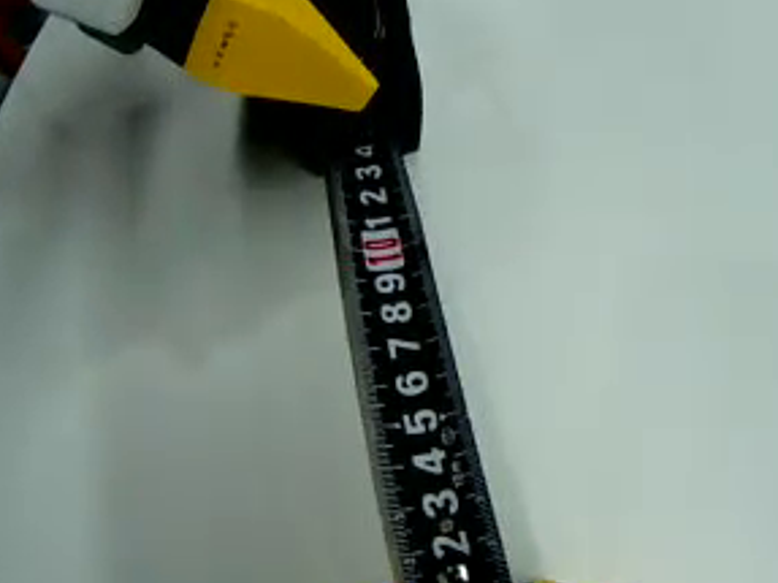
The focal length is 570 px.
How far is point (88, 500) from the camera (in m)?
0.14
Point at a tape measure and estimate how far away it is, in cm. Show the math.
Position in the image: (429, 481)
Edge pixels: (361, 406), (458, 382)
Apparent size = √((458 − 361)² + (406 − 382)²) = 100 px
Real size ≈ 2.3 cm
Distance = focal length × real size / apparent size = 570 × 2.3 / 100 = 13.1 cm
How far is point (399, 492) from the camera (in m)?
0.12
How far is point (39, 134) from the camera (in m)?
0.21
